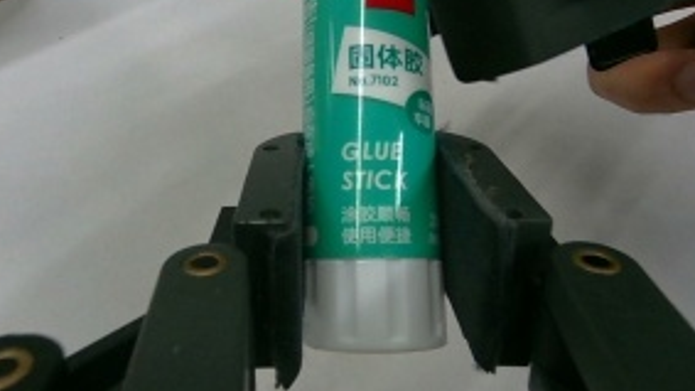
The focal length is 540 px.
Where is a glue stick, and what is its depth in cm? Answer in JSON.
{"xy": [369, 126], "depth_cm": 7.9}
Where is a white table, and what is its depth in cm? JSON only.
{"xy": [52, 178], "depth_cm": 17.4}
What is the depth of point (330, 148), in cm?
8.0
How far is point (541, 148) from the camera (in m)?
0.22
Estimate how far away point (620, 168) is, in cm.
22.1
